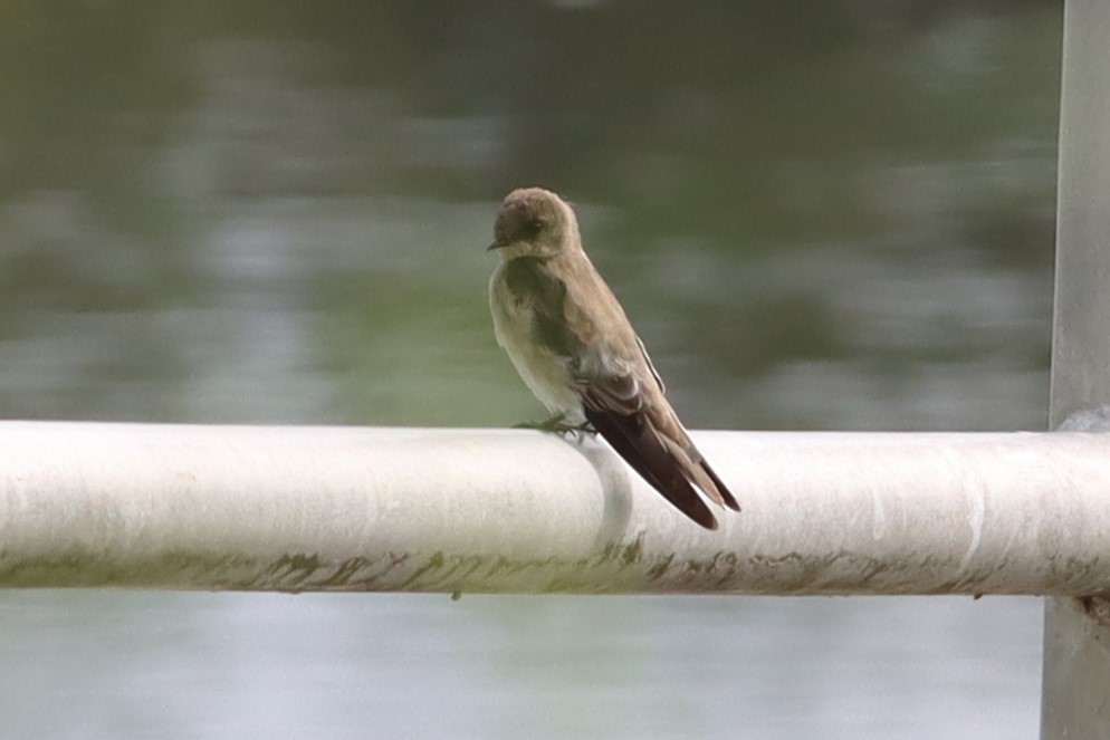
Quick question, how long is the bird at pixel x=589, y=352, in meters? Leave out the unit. 0.120
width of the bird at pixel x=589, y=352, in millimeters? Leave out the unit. 37
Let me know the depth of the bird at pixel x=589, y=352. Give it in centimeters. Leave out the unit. 78.2
